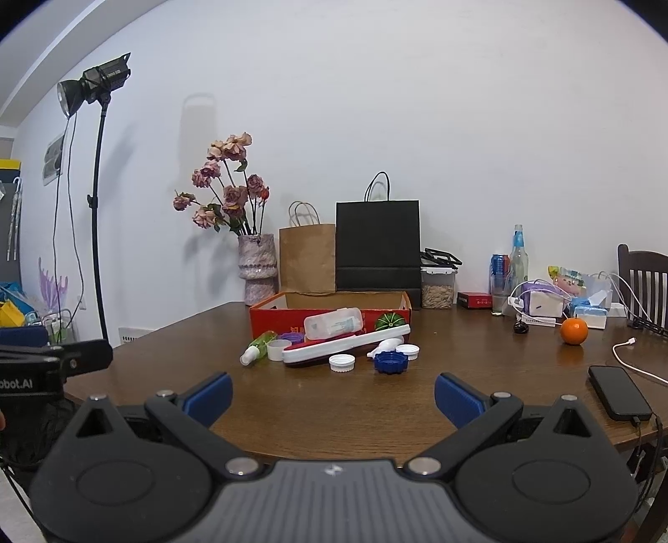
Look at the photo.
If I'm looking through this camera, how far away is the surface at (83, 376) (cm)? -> 41.9cm
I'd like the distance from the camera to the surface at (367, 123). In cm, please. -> 92.9cm
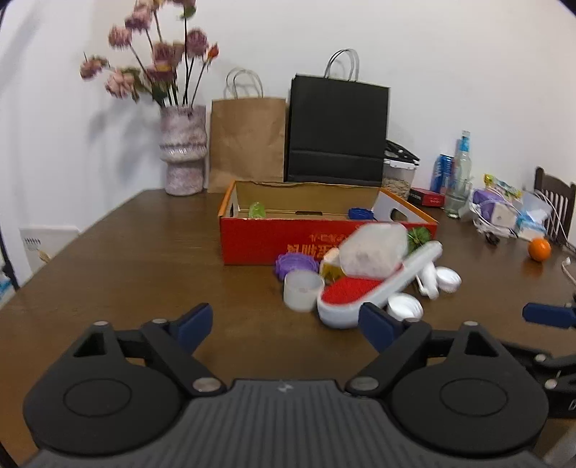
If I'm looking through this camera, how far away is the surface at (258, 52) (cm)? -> 61.4cm
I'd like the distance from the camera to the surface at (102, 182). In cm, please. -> 73.5cm
